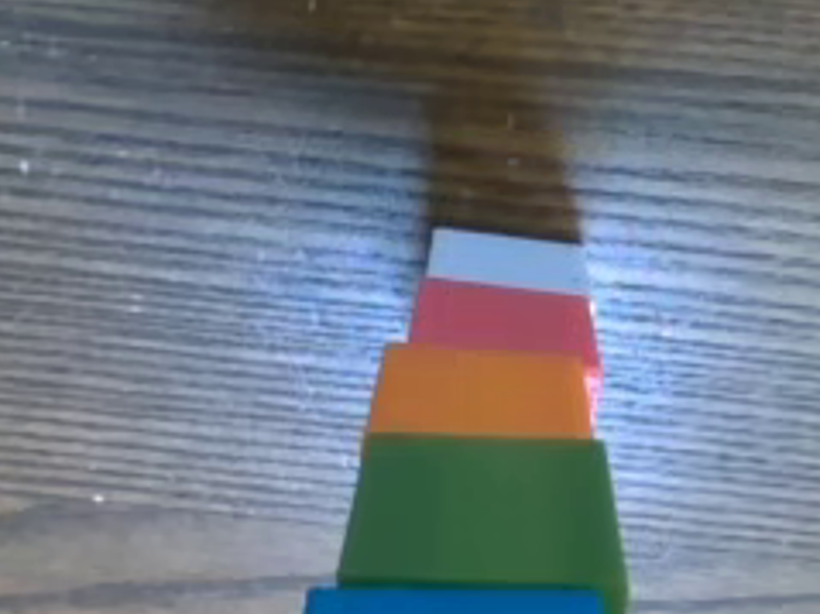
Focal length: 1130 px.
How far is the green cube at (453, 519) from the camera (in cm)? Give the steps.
Real size: about 2.6 cm
Edges: (357, 499), (622, 554)
Size in the image = sqrt((622 - 357)^2 + (554 - 499)^2) = 271 px
Distance = focal length * real size / size in the image = 1130 * 2.6 / 271 = 10.8 cm
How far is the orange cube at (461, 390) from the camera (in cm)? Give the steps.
Real size: about 2.4 cm
Edges: (380, 388), (589, 395)
Size in the image = sqrt((589 - 380)^2 + (395 - 388)^2) = 209 px
Distance = focal length * real size / size in the image = 1130 * 2.4 / 209 = 13.0 cm
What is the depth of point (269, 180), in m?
0.188
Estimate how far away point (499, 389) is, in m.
0.131
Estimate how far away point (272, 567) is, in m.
0.225
